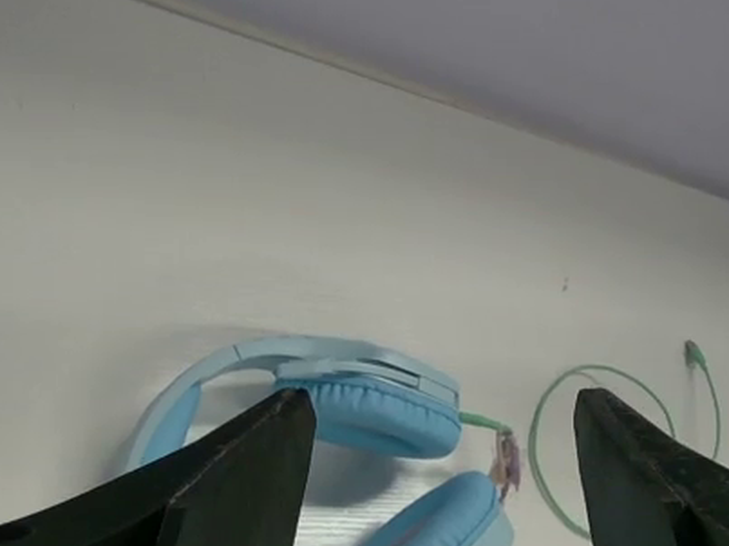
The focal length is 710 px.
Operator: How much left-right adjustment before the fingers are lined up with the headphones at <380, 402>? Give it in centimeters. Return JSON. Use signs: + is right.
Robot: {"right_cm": -4.1}
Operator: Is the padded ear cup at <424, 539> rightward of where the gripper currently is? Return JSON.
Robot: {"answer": false}
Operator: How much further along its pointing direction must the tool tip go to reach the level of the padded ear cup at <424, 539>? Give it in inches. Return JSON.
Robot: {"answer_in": 2.4}
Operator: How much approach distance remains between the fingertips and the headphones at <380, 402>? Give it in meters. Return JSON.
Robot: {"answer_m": 0.129}
